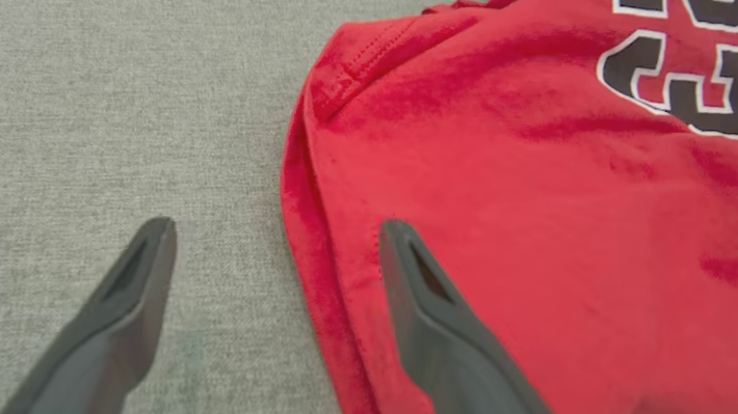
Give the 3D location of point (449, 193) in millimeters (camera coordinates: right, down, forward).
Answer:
(26, -5, 174)

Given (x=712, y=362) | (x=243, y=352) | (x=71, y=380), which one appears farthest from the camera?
(x=712, y=362)

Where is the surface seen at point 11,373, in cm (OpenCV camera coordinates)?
(-8.3, 4.0, 10.5)

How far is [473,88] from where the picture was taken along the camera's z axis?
0.19m

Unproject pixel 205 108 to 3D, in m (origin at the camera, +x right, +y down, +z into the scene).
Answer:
(-0.059, -0.037, 0.178)

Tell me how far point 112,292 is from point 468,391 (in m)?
0.06

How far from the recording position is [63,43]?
0.604ft

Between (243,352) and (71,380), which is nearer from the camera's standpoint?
(71,380)

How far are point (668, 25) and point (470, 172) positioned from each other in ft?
0.36

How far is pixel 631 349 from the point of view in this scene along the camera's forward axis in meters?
0.14

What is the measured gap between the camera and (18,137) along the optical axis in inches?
5.79

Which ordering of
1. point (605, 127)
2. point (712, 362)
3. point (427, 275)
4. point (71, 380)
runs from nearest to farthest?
point (71, 380) → point (427, 275) → point (712, 362) → point (605, 127)

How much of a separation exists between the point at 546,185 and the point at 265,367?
0.374 feet

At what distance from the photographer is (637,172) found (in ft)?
0.65

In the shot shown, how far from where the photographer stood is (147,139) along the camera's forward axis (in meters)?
0.16

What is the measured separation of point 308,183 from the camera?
159mm

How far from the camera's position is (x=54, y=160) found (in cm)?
14.6

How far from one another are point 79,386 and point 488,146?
158 millimetres

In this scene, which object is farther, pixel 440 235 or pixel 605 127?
pixel 605 127

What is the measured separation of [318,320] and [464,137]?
0.298 feet

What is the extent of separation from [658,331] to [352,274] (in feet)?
0.27

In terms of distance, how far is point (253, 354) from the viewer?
0.13 meters

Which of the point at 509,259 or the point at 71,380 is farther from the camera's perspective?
the point at 509,259
